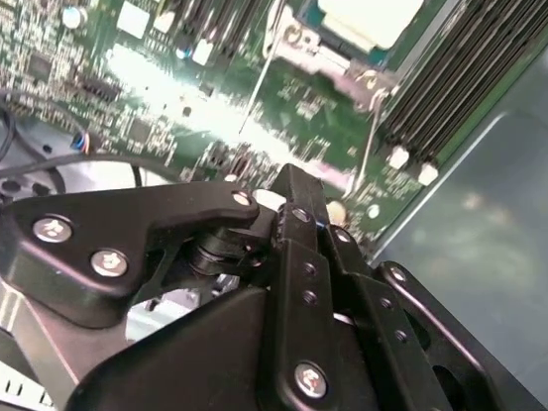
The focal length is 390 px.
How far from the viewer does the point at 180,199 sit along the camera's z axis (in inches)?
4.07

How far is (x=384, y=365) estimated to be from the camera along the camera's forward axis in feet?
0.26

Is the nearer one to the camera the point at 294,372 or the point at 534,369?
the point at 294,372

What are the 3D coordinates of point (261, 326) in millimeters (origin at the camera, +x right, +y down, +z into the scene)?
(-3, 25, 80)

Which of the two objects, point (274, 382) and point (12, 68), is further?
point (12, 68)

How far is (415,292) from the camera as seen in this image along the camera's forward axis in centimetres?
11.7

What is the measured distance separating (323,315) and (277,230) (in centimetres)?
4.4

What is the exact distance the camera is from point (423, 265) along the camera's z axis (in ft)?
0.73

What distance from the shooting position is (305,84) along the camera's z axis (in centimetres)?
21.1

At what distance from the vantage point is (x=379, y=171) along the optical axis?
23.7 cm

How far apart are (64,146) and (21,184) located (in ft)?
0.16

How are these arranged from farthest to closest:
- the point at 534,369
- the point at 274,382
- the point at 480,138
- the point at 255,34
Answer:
the point at 534,369 > the point at 480,138 > the point at 255,34 > the point at 274,382

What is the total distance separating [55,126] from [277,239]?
0.17 meters

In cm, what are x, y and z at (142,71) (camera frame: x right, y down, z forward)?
(-7.0, -7.1, 20.7)

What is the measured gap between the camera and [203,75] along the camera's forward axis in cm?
20.8

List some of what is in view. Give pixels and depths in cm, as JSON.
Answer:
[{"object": "thin metal lever", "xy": [258, 85], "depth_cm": 21.1}, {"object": "cpu", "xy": [376, 5], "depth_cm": 18.3}]

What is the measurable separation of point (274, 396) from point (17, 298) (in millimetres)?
49

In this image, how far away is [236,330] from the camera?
0.08 m
